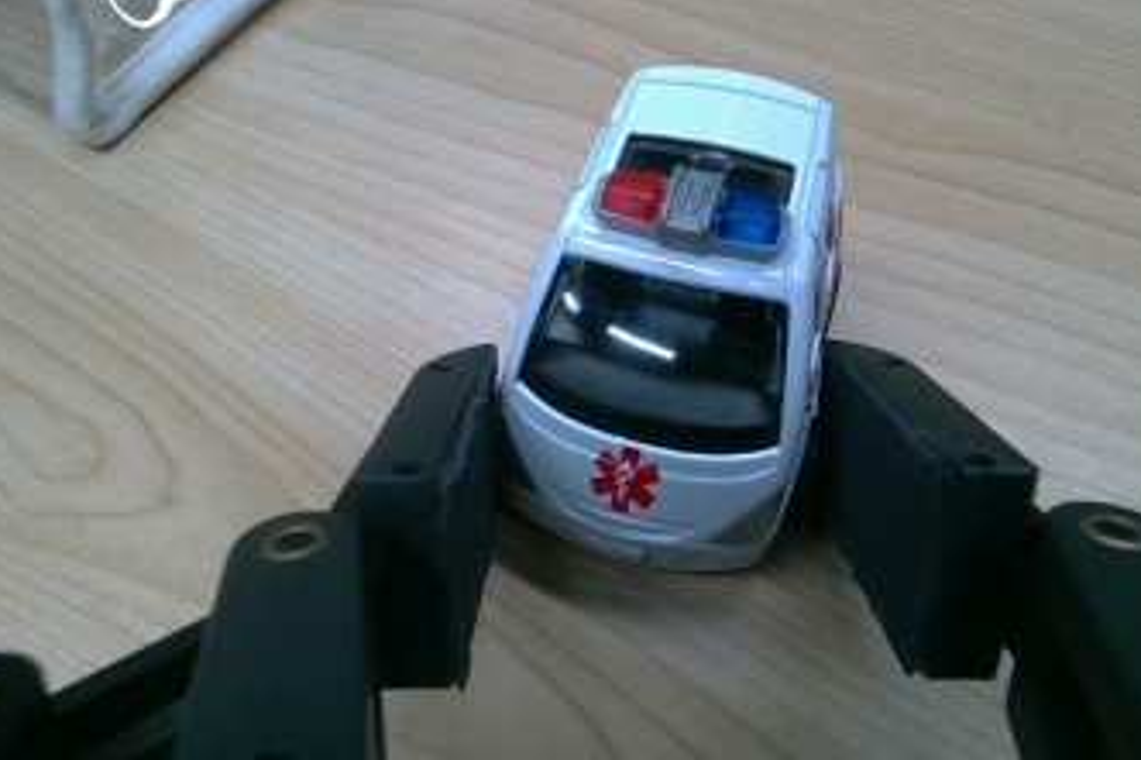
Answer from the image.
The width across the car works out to 3.3 centimeters.
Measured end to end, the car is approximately 6.2 centimeters.
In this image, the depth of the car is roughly 8.4 centimeters.
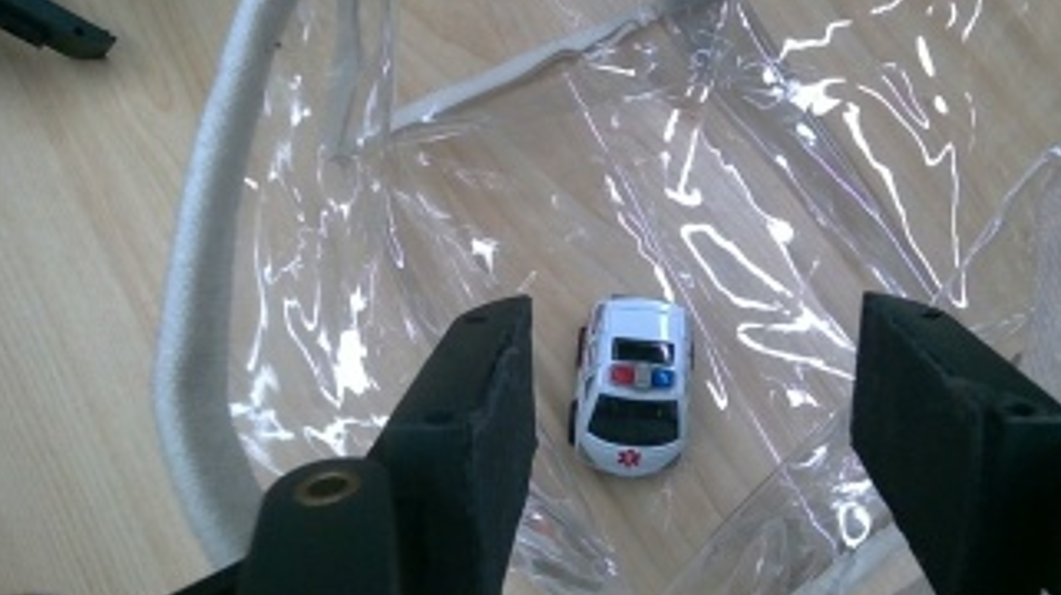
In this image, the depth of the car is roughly 23.5 centimeters.
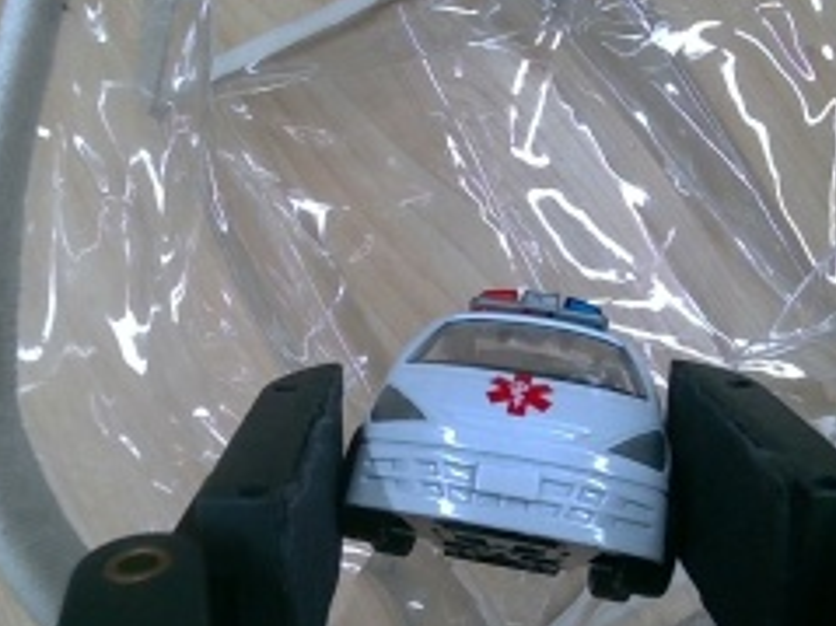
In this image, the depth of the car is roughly 9.3 centimeters.
